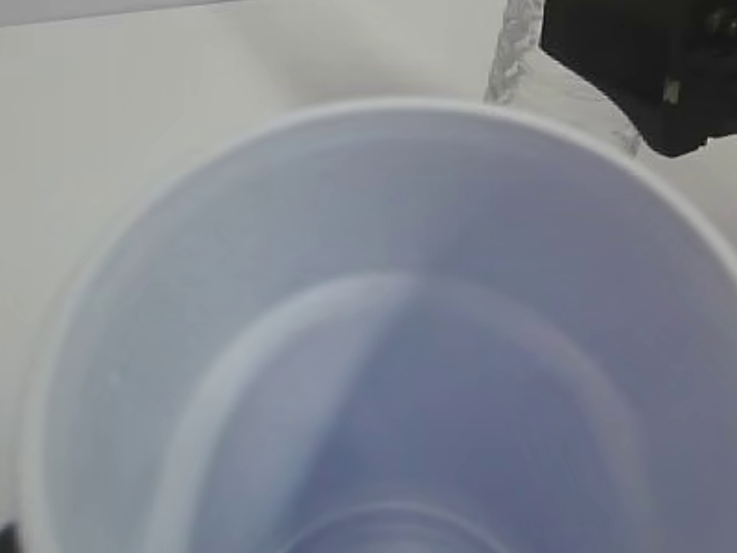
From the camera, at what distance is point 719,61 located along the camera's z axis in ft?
0.892

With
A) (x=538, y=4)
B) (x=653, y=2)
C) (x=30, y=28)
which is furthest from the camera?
(x=30, y=28)

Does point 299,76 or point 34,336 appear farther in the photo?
point 299,76

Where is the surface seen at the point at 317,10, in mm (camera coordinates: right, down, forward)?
(-28, -148, 499)

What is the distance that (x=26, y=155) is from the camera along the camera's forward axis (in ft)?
1.226

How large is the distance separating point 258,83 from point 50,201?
125mm

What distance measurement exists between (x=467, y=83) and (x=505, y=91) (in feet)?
0.333

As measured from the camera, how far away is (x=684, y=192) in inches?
16.31

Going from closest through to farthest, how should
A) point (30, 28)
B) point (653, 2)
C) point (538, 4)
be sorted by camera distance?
point (653, 2), point (538, 4), point (30, 28)

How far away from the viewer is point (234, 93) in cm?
42.8

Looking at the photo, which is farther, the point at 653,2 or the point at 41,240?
the point at 41,240

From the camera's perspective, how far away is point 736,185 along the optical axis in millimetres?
425

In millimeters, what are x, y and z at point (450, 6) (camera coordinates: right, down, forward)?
(48, -158, 523)

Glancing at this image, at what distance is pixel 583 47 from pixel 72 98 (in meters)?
0.229

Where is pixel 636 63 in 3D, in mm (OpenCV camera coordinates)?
(86, -69, 288)

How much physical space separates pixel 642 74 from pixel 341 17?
9.66 inches

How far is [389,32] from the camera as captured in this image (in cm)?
49.1

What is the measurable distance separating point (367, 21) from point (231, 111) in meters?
0.121

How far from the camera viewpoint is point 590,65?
0.304 m

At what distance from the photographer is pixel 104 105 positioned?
40.6 cm

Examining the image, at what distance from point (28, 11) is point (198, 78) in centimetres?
9.2

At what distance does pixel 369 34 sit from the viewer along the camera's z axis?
48.6cm
